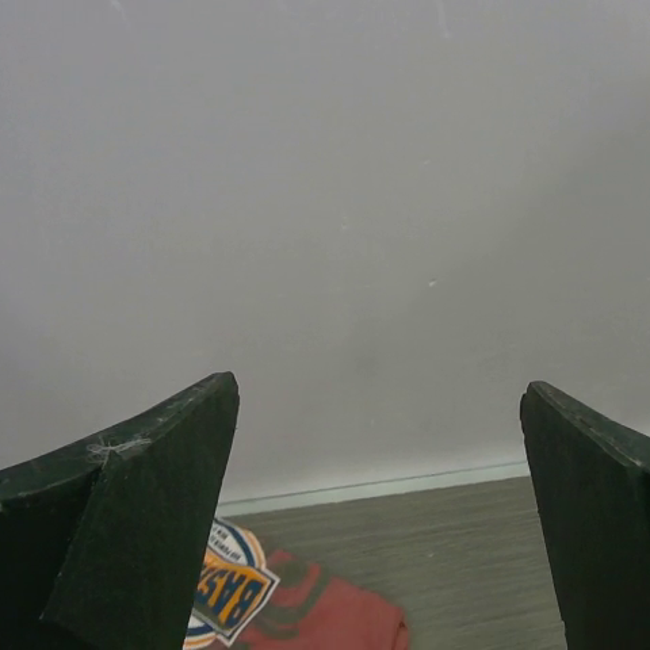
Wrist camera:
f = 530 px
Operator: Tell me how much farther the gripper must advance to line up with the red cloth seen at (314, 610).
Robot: 13mm.
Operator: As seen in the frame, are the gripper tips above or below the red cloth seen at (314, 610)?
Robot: Above.
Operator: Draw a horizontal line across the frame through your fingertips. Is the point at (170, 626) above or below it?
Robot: Below.
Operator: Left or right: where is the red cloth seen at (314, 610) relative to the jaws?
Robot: Left.
